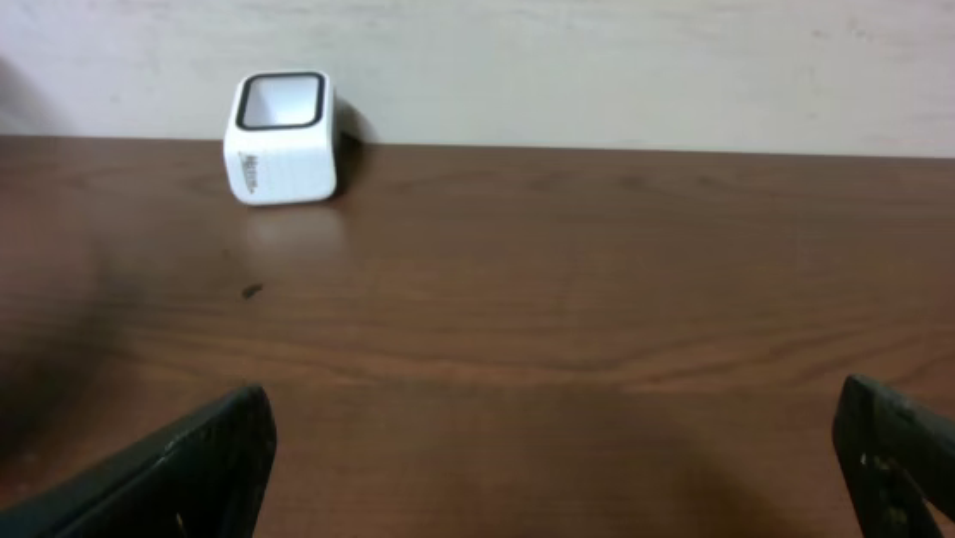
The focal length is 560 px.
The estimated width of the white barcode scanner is 0.089 meters.
